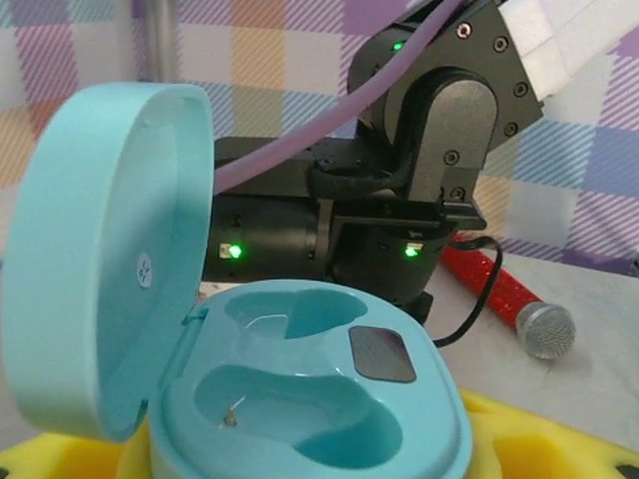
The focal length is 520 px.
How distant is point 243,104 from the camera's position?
81.7cm

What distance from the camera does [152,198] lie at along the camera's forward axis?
0.265 feet

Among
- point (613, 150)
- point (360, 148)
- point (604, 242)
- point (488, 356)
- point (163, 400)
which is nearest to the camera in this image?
point (163, 400)

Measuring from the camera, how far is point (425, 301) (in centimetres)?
29.2

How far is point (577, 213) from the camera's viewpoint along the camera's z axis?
0.717 metres

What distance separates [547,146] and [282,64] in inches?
15.58

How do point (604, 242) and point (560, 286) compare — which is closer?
point (560, 286)

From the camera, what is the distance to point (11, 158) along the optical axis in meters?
0.599

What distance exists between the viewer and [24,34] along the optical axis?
1.913 ft

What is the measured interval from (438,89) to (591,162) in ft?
1.901

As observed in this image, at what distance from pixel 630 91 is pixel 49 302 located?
2.443 ft

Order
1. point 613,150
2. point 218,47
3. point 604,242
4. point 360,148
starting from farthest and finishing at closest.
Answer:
point 218,47 → point 604,242 → point 613,150 → point 360,148

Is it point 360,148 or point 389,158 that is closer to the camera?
point 389,158

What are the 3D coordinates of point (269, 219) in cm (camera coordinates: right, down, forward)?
(-2.3, -0.9, 23.4)

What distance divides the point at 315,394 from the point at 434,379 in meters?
0.016

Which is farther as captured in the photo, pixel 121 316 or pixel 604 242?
pixel 604 242

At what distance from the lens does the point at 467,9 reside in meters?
0.208

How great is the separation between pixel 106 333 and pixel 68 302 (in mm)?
19

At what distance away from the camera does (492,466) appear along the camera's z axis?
63 millimetres

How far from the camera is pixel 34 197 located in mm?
49

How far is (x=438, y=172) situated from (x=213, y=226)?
101 mm

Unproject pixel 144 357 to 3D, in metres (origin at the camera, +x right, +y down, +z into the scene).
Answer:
(-0.025, 0.017, 0.073)

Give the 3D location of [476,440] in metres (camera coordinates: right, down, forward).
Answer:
(0.020, 0.026, 0.068)
